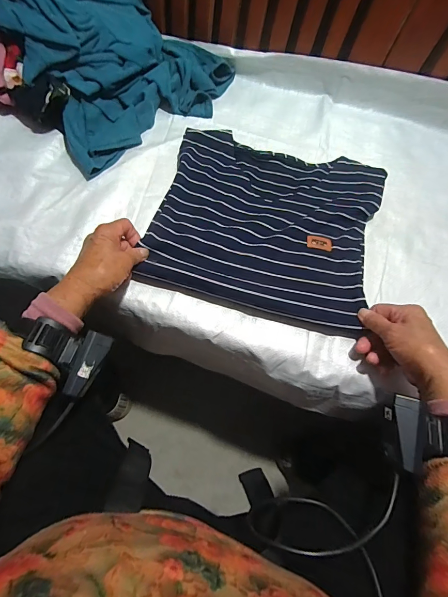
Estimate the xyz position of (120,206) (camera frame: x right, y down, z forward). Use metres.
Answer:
(-0.159, -0.141, 0.484)

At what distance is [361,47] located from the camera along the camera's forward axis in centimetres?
50.7

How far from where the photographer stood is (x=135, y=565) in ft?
0.690

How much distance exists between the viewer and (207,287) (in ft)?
1.508

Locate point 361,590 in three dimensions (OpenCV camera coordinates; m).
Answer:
(0.126, 0.268, 0.345)

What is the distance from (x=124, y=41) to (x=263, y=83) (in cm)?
25.4

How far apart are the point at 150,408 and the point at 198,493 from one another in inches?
8.00

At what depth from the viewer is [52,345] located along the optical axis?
32.4cm

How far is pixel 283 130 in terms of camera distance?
0.566 meters

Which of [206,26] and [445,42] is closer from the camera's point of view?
[445,42]

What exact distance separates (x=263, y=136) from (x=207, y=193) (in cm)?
17.1

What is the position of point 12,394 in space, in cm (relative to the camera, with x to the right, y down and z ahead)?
(-19.3, 8.6, 29.8)

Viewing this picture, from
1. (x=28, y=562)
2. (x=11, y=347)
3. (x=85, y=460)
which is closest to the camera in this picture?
(x=28, y=562)

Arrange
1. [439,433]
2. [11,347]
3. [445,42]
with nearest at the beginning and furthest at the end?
[11,347], [439,433], [445,42]

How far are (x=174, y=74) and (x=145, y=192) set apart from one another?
21.8cm

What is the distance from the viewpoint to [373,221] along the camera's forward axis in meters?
0.531

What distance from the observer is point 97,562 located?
0.206 meters

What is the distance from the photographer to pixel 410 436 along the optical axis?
34.8 cm

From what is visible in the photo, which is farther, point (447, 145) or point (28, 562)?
point (447, 145)

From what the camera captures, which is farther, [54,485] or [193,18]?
[193,18]

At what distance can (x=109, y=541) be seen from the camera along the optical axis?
0.222m

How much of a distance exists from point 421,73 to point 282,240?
1.196 ft

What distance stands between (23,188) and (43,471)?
384 millimetres
